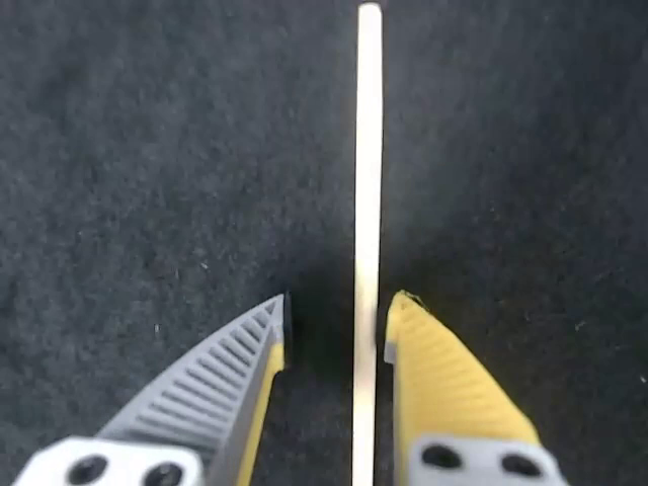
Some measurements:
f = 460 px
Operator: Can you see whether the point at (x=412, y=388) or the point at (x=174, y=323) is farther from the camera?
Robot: the point at (x=174, y=323)
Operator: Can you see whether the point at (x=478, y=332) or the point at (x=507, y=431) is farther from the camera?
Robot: the point at (x=478, y=332)
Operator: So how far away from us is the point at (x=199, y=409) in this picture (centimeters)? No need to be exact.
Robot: 9 centimeters
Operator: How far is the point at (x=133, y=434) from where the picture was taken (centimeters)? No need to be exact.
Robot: 8 centimeters
